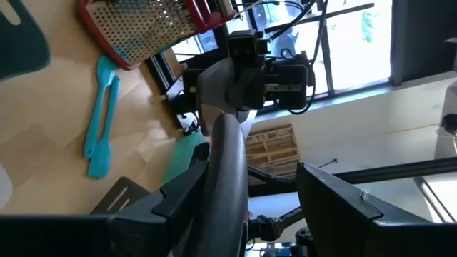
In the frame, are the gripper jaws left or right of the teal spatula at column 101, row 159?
right
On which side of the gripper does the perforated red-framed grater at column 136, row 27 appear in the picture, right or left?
left
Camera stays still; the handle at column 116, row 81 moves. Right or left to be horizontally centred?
right
